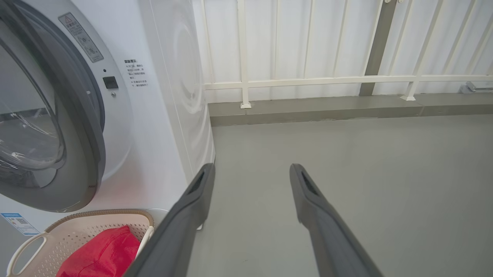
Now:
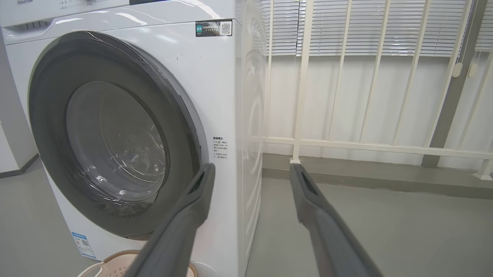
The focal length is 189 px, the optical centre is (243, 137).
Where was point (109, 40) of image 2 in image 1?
out of view
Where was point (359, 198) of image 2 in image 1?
[307, 130]
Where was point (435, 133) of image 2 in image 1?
[369, 61]
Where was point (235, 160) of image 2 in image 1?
[159, 87]
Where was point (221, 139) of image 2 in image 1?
[134, 62]
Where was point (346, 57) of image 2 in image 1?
out of view
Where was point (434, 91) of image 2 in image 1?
[368, 19]
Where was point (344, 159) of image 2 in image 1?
[292, 98]
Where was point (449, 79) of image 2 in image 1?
[380, 4]
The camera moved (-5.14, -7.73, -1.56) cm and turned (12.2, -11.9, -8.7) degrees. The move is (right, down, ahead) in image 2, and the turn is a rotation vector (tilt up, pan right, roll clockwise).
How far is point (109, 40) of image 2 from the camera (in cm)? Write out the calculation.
Same point in image 1: out of view, so can't triangulate
Depth ≈ 33.2 cm
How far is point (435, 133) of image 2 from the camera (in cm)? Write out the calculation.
Same point in image 1: (369, 61)
Lens distortion: too large to triangulate
Depth ≈ 104.5 cm
